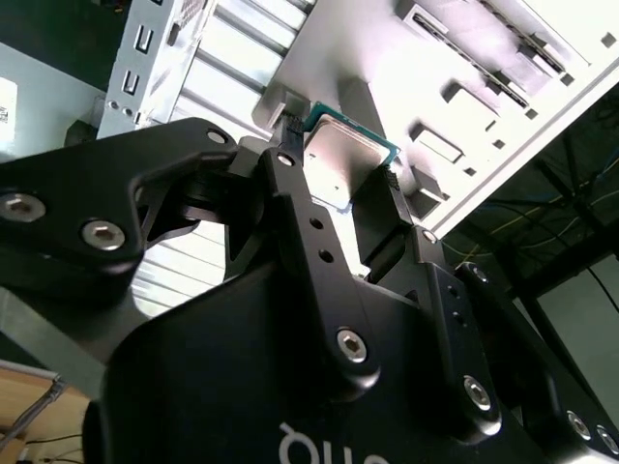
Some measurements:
(1) What's the camera's distance to pixel (309, 134)?
Solution: The camera is 5.7 in from pixel (309, 134).
(2) From this vantage point, how far off is pixel (605, 349)?
Solution: 46.7 in from the camera.
(3) Estimate how far from the lens the cpu at (339, 155) is.
Solution: It's 5.9 in away.
(4) Which is nearer to us in this shot, pixel (453, 64) or pixel (498, 217)?
Solution: Pixel (453, 64) is nearer.
(5) Can you estimate how far pixel (498, 217) is from pixel (123, 286)?
Solution: That's roughly 65.1 in.
(6) What is the Euclidean distance between pixel (138, 232) and the cpu at (339, 155)?
Solution: Estimated: 3.8 in.
(7) For this image, determine the depth of pixel (123, 286).
Solution: That's 2.6 in.
